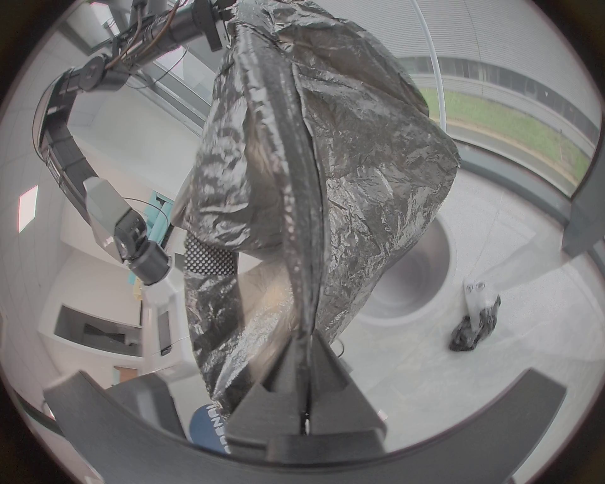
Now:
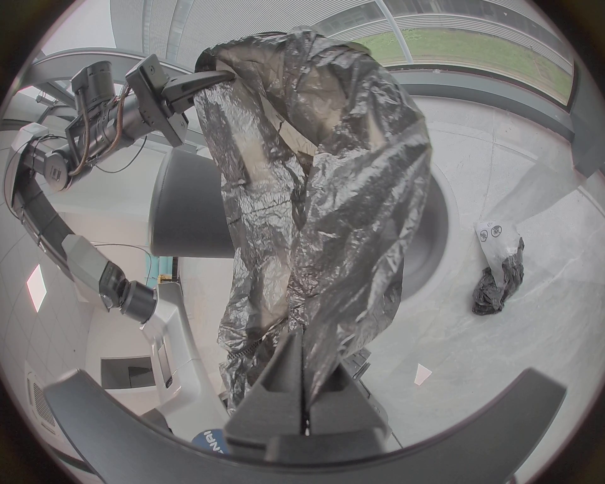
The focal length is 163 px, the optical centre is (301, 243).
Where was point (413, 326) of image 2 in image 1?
[395, 353]
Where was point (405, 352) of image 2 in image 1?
[382, 375]
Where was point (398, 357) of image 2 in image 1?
[375, 378]
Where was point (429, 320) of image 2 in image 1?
[409, 350]
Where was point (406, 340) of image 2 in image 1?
[386, 364]
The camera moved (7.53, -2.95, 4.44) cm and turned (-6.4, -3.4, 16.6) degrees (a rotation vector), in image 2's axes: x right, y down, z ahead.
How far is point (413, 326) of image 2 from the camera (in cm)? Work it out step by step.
Same point in image 1: (395, 353)
Lens distortion: too large to triangulate
Depth by eye: about 31.9 cm
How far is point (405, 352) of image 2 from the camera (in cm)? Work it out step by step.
Same point in image 1: (382, 375)
Lens distortion: too large to triangulate
Depth by eye: about 32.1 cm
